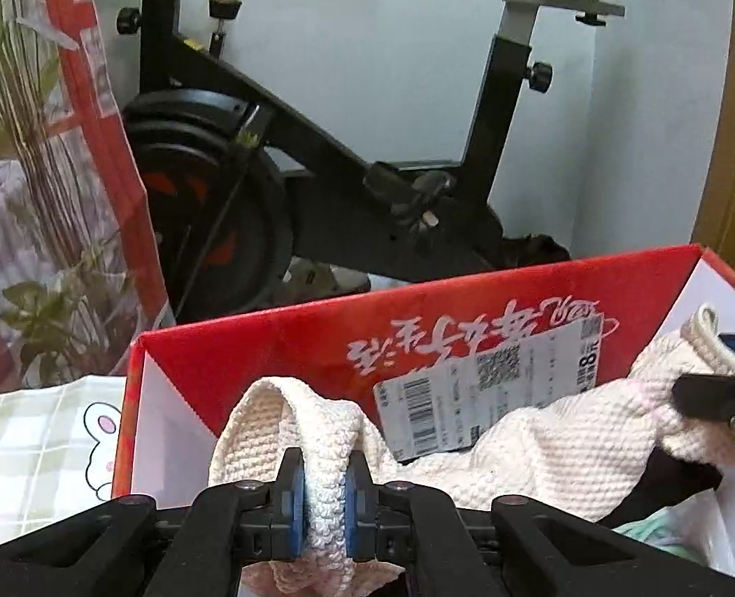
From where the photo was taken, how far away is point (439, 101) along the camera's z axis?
1094 millimetres

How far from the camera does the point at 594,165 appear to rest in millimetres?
1095

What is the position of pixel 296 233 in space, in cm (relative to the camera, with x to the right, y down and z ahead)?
(-14.1, -13.1, 104.1)

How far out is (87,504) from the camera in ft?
0.914

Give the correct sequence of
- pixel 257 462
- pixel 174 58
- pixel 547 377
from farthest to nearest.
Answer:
1. pixel 174 58
2. pixel 547 377
3. pixel 257 462

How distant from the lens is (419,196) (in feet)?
2.361

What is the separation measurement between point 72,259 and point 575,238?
1.112 m

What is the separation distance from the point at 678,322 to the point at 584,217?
99.0 cm

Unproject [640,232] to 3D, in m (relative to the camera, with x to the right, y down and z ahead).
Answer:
(0.517, -0.132, 0.890)

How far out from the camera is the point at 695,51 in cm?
62.5

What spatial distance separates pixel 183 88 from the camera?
0.836m

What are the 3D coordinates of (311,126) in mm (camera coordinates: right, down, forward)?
(-93, -301, 877)

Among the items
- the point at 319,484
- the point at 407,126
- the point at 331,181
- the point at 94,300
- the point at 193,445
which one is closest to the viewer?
the point at 319,484

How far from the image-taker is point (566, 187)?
1199mm

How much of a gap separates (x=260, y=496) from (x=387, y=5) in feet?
3.615

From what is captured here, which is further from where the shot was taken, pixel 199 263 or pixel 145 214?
pixel 199 263

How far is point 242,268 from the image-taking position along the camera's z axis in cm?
104.7

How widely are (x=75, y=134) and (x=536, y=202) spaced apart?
101.5 centimetres

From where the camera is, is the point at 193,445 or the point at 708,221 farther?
the point at 708,221

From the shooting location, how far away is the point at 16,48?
0.490m

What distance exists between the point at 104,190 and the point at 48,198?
13.0 centimetres

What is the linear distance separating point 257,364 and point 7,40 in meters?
0.577

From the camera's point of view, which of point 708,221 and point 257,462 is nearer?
point 257,462
